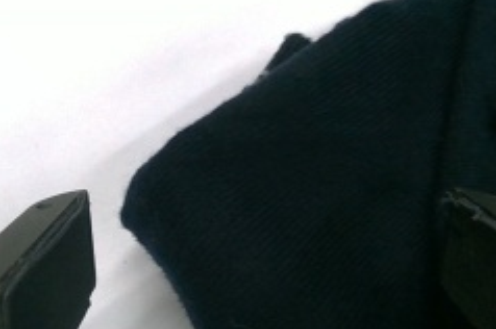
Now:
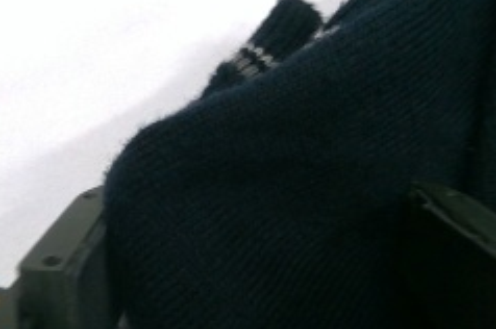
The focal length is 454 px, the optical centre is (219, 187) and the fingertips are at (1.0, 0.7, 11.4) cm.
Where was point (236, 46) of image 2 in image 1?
[256, 73]
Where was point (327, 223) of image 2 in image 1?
[331, 196]
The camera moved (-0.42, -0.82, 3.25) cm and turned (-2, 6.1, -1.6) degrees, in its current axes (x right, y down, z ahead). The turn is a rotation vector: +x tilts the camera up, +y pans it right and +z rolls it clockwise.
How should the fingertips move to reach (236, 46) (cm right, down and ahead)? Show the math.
Same point in image 1: (256, 73)
Lens distortion: too large to triangulate
Depth by eye: about 13.3 cm
Right of the camera = (x - centre x) * depth / focal length = (236 - 219) * 13.3 / 454 = 0.5 cm
Down from the camera = (y - centre y) * depth / focal length = (46 - 187) * 13.3 / 454 = -4.1 cm
Offset = (right, down, depth) - fingertips = (0.5, -4.1, 13.3) - (1.0, 0.7, 11.4) = (-0.5, -4.8, 1.9) cm
Would the fingertips close on that exact spot? no
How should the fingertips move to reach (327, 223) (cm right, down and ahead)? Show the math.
Same point in image 1: (331, 196)
Lens distortion: small
Without the rotation = (331, 196) rotated by (2, -6.1, 1.6) degrees = (281, 183)
Disparity in x = 281 - 327 = -46 px
Pixels from centre = 281 - 219 = 62 px
Depth = (focal length * move right - pixels from centre * move ahead) / disparity = (454 * (-0.42) - 62 * 3.25) / (-46) = (-190.68 - 201.5) / (-46) = -392.18 / (-46) = 8.5 cm
Right of the camera = (x - centre x) * depth / focal length = (327 - 219) * 8.5 / 454 = 2.0 cm
Down from the camera = (y - centre y) * depth / focal length = (223 - 187) * 8.5 / 454 = 0.7 cm
Offset = (right, down, depth) - fingertips = (2.0, 0.7, 8.5) - (1.0, 0.7, 11.4) = (1.0, 0.0, -2.9) cm
Would the fingertips close on that exact spot? maybe
